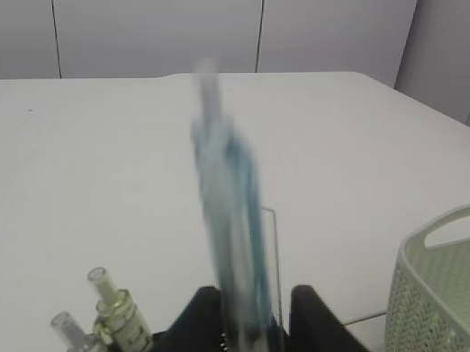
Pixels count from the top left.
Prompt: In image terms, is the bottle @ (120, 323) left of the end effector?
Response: yes

